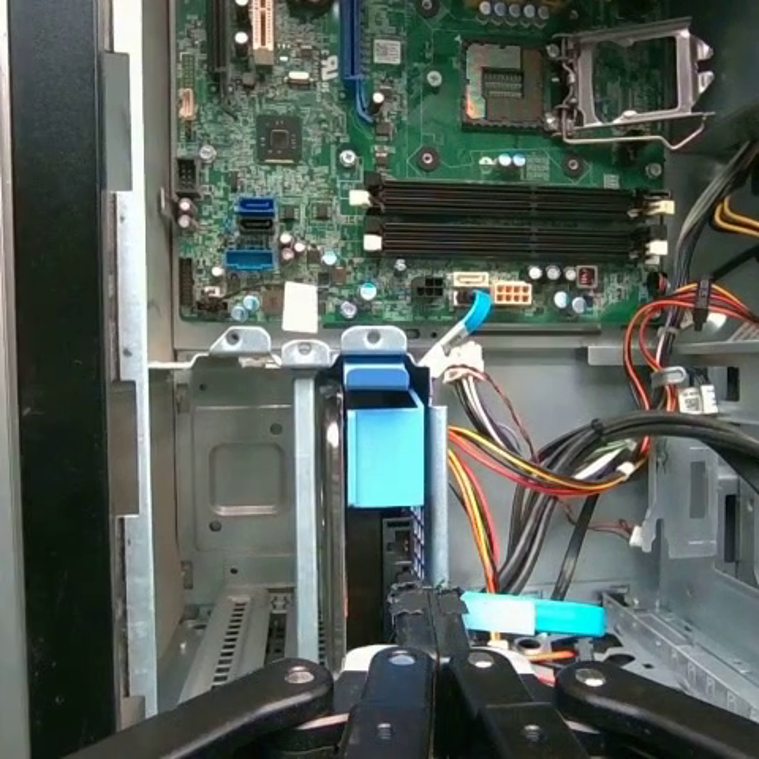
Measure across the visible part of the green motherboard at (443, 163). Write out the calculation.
Real size ≈ 24.4 cm
Edges: (176, 163), (661, 163)
Size in the image = 661 - 176 = 485 px
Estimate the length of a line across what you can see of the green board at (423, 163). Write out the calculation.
Real size ≈ 23.6 cm
Edges: (195, 163), (661, 163)
Size in the image = 661 - 195 = 466 px
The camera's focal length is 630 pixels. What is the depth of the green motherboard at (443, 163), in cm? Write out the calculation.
Distance = focal length × real size / size in the image = 630 × 24.4 / 485 = 31.7 cm
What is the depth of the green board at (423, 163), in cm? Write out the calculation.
Distance = focal length × real size / size in the image = 630 × 23.6 / 466 = 31.9 cm
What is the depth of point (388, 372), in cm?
16.2
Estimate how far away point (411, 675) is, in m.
0.107
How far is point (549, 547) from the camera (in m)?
0.339
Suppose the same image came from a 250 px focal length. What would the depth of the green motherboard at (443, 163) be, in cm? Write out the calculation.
Distance = focal length × real size / size in the image = 250 × 24.4 / 485 = 12.6 cm
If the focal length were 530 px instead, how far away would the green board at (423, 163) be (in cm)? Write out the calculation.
Distance = focal length × real size / size in the image = 530 × 23.6 / 466 = 26.8 cm
